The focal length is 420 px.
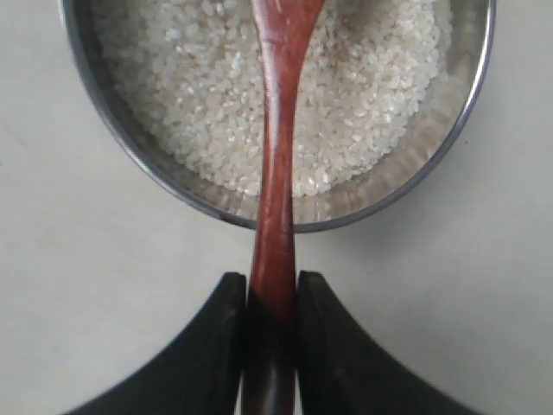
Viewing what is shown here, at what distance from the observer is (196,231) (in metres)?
0.197

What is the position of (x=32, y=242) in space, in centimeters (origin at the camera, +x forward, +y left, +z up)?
(17.5, 9.9, -2.1)

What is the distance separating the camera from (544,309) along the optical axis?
29.0 cm

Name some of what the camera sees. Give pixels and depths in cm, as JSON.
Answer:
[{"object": "spoon", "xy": [276, 173], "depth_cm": 10.6}]

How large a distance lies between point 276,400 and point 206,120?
0.091 metres

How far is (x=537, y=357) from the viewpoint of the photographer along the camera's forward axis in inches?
11.70

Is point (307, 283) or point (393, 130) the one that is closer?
point (307, 283)

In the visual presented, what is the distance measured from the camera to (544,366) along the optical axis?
30.2 cm

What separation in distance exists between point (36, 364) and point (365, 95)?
179 millimetres

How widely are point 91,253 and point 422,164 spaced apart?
0.140 m

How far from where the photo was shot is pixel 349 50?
166mm

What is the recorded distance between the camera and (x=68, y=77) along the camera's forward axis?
0.167m

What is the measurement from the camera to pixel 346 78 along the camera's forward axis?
166 mm

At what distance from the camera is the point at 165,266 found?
7.69 inches

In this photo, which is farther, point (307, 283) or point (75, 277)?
point (75, 277)

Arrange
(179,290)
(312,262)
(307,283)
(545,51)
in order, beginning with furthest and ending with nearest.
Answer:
(545,51)
(312,262)
(179,290)
(307,283)

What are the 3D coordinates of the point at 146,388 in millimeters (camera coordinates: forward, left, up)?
(65, 19, -30)

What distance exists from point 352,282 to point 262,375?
14.1cm
